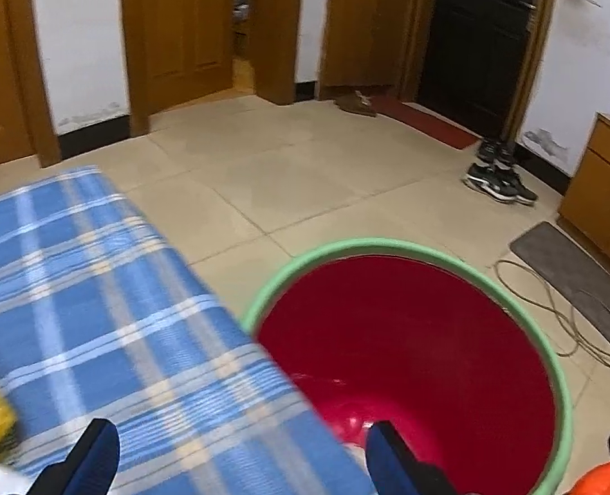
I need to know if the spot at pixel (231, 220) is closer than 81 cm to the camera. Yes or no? No.
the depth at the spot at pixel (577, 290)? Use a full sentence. The spot at pixel (577, 290) has a depth from the camera of 126 cm.
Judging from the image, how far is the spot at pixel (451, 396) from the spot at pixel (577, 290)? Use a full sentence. A string stretched from the spot at pixel (451, 396) to the spot at pixel (577, 290) would measure 127 cm.
